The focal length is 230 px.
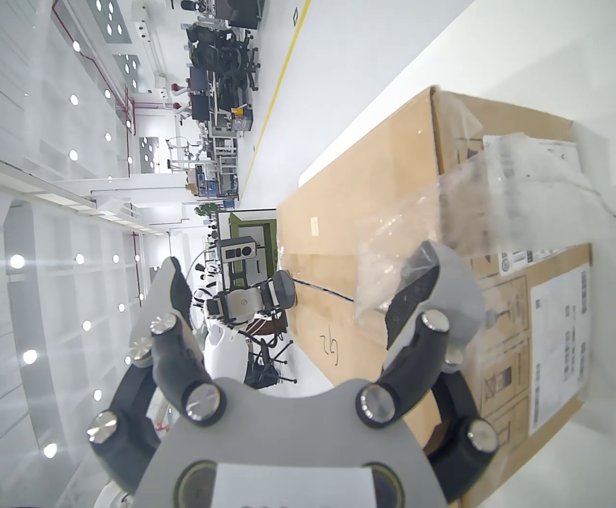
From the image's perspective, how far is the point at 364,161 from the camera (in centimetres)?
16.0

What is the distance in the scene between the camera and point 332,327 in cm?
25.0

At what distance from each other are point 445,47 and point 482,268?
282 mm

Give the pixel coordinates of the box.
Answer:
(385, 158)

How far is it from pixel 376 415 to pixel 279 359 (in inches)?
156.69

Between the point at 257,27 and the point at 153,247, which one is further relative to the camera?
the point at 153,247

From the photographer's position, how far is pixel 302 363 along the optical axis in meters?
2.878

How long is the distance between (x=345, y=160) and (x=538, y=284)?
0.154 meters

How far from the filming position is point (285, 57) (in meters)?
2.375

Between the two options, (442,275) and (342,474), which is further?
(442,275)

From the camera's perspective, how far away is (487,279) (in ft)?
0.369

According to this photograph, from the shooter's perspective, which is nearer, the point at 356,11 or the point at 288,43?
the point at 356,11

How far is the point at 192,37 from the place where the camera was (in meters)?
3.276

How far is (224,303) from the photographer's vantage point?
341 mm

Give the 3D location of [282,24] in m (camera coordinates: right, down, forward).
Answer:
(-0.181, -2.419, 2.361)

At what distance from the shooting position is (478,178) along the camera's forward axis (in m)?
0.097

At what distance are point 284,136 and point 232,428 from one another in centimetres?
293.3

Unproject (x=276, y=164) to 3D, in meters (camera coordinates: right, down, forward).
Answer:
(-0.308, -1.068, 3.030)
